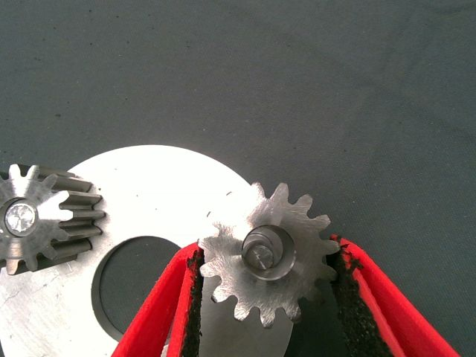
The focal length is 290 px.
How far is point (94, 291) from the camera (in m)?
0.13
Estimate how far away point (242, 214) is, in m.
0.08
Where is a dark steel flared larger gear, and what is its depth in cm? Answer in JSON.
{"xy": [266, 253], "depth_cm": 8.2}
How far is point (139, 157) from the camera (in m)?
0.14
